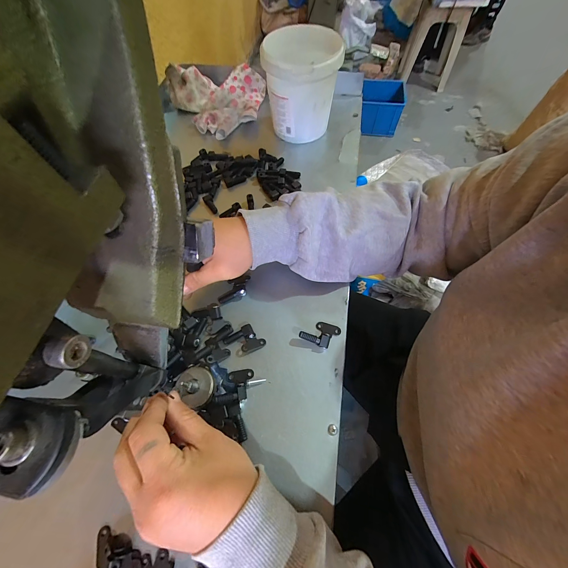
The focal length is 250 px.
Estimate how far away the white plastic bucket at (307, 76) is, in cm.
43.0
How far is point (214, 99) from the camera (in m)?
0.464
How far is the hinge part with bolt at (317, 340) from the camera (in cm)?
29.4
